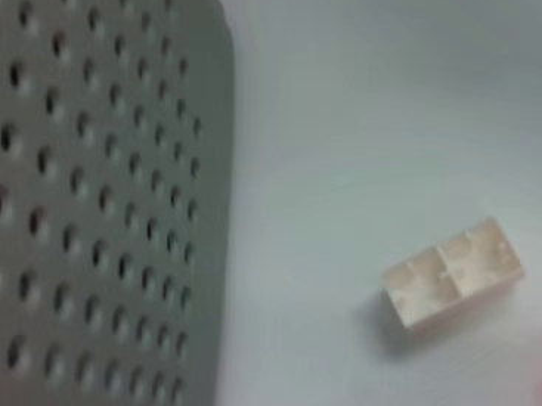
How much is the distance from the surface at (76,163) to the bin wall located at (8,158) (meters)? 0.020 m
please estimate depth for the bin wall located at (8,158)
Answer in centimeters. 13.6 cm
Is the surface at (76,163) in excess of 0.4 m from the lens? no
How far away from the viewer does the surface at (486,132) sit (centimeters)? 23.1 cm
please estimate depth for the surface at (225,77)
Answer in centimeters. 23.3 cm
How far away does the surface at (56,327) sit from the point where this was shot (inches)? 5.8 in
